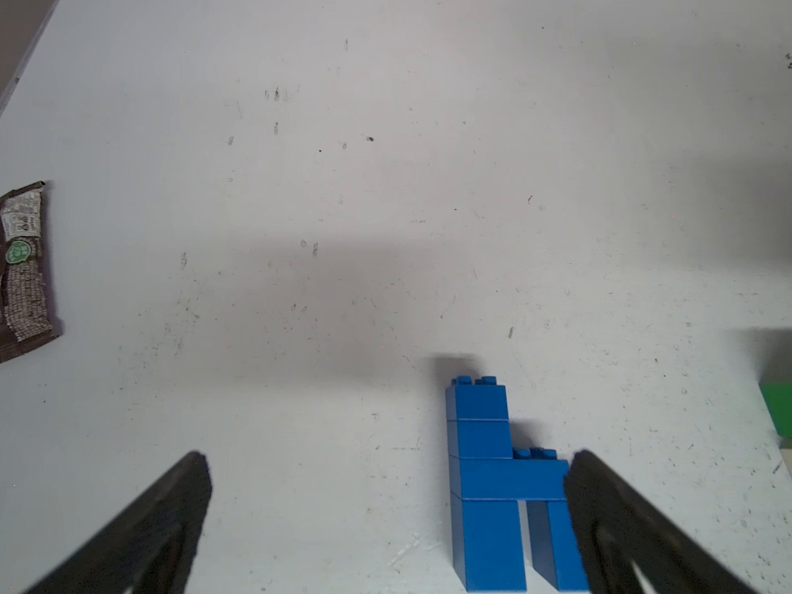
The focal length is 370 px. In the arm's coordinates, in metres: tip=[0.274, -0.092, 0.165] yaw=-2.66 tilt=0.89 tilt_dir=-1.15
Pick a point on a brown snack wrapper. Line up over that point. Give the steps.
Brown snack wrapper: at (5, 276)
Going straight down, the gripper lands at: (369, 447)
Gap right in the image: about -0.251 m
Gap up in the image: about 0.101 m
Image right, in the arm's axes = (cos(yaw), sin(yaw)) = (cos(-2.66), sin(-2.66)) = (-0.886, -0.463)
Image up, in the arm's axes = (-sin(yaw), cos(yaw)) = (0.463, -0.886)
Move = gap right * image right + gap up * image up = -0.251 * (-0.886, -0.463) + 0.101 * (0.463, -0.886) = (0.269, 0.027) m
New position = tip + move = (0.274, -0.092) + (0.269, 0.027) = (0.543, -0.065) m
Distance to move = sqrt(0.269^2 + 0.027^2) = 0.270 m
Lined up before the move (within 0.02 m)? 0.270 >= 0.02, so no
